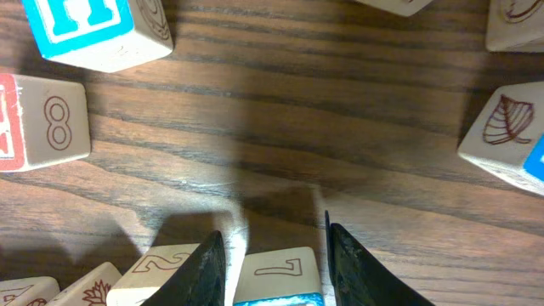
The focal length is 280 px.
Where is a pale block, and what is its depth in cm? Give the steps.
Position in the image: (278, 281)
Opposite edges: (240, 276), (319, 276)
Apparent size = 319 - 240 = 79 px
Physical size: about 2.9 cm
Depth = focal length * physical size / apparent size = 280 * 2.9 / 79 = 10.3 cm
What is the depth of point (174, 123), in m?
0.112
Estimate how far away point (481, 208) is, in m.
0.111
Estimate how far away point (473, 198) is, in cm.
11.0
